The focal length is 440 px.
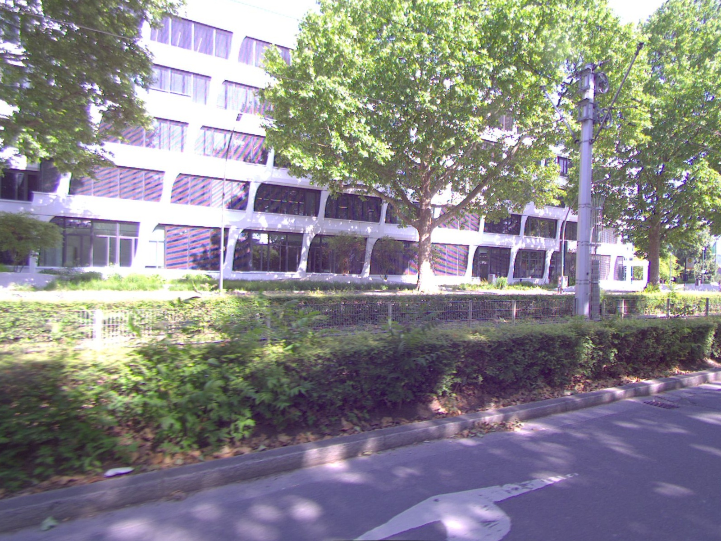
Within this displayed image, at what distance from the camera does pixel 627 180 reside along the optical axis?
34779 millimetres

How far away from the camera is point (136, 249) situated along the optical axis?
30.9m

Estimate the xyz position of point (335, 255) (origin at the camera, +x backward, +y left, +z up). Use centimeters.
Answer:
(-3208, 178, 102)

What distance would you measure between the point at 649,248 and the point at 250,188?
35.7 m

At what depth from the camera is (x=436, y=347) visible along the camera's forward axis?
4.92m

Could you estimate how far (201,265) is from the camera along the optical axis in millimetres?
33082

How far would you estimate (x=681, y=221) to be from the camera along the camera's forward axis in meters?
41.7

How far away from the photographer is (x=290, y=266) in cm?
4384

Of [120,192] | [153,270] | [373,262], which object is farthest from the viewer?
[373,262]

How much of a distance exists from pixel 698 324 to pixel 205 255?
31.0 meters

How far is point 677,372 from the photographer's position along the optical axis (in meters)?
6.64

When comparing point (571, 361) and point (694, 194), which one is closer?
point (571, 361)

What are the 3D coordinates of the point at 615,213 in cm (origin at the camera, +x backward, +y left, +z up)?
(-3781, -2245, 485)

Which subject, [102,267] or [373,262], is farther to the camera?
[373,262]

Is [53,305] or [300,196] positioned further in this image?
[300,196]

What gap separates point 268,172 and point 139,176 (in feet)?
29.1

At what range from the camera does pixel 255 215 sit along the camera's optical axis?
34.6 meters

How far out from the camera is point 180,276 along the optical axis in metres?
28.0

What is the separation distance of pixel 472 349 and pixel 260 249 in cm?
3129

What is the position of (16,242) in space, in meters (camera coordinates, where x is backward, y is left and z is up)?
(-22.84, 16.82, 1.33)

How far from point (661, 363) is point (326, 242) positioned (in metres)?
26.8

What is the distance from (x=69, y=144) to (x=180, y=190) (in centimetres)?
1436

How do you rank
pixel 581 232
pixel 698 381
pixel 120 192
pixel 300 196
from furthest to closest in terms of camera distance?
1. pixel 300 196
2. pixel 120 192
3. pixel 581 232
4. pixel 698 381
